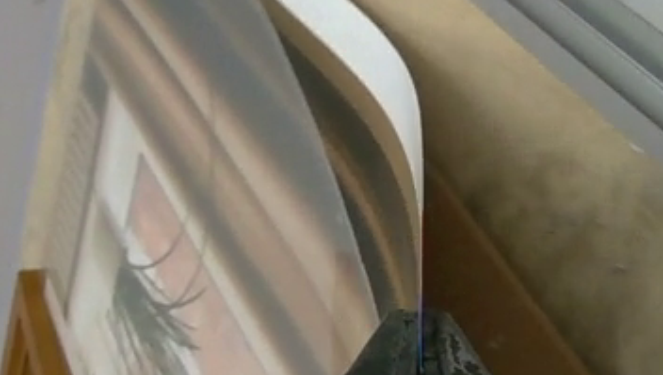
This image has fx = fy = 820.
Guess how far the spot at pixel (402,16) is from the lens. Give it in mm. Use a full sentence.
The spot at pixel (402,16) sits 228 millimetres from the camera.
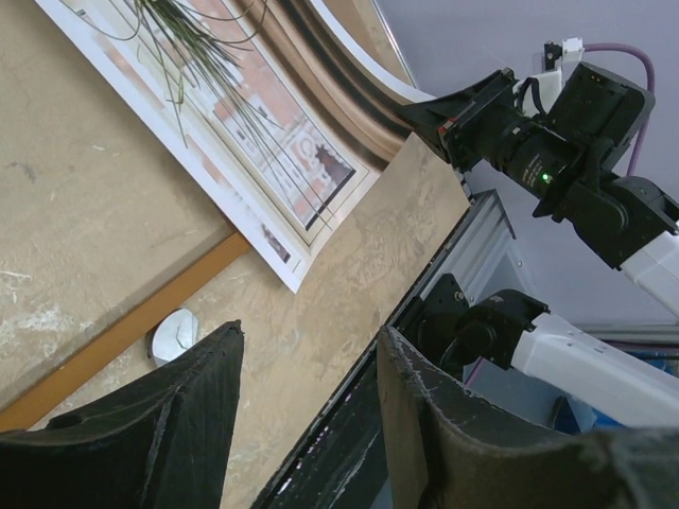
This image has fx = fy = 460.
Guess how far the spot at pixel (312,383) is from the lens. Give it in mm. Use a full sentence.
The spot at pixel (312,383) sits 473 millimetres from the camera.
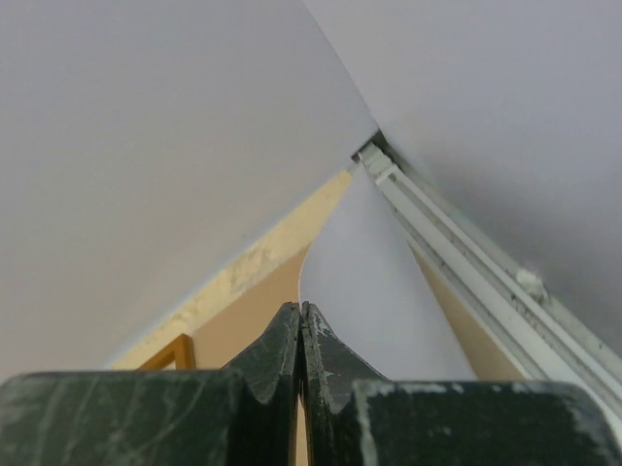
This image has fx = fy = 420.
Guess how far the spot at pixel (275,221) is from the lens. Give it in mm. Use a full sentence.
The spot at pixel (275,221) sits 670 millimetres from the camera.
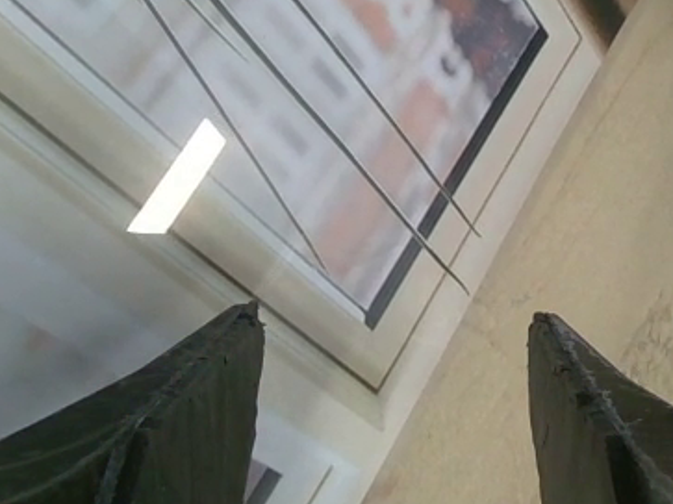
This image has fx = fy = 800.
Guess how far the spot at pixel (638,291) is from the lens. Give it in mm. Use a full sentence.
The spot at pixel (638,291) sits 285 millimetres from the camera.
